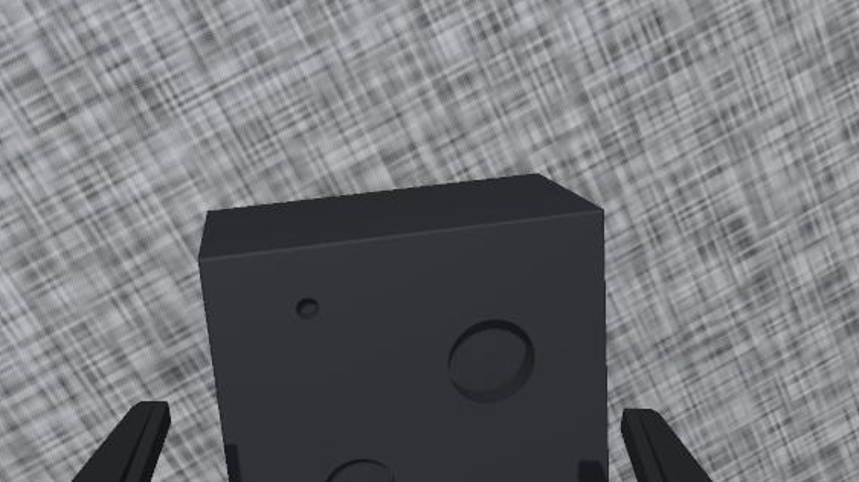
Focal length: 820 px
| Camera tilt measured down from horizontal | 70° |
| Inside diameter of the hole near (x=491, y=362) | 1.7 cm |
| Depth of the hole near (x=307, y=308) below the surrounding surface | 0.3 cm |
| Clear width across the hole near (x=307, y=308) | 0.4 cm |
